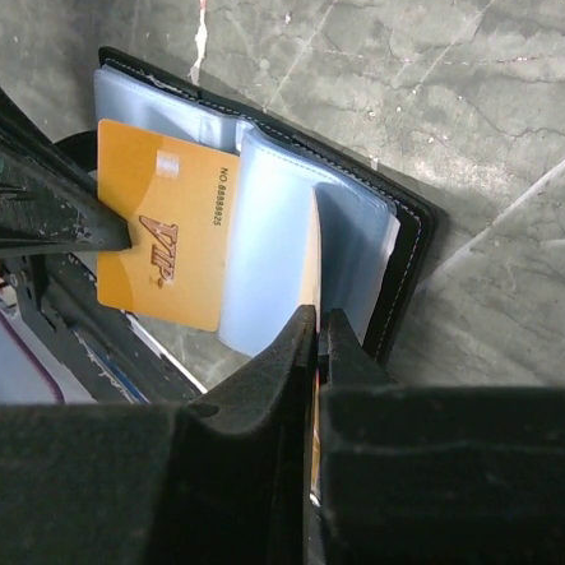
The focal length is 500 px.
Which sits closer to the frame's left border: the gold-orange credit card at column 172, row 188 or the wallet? the gold-orange credit card
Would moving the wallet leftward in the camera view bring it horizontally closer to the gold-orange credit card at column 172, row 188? yes
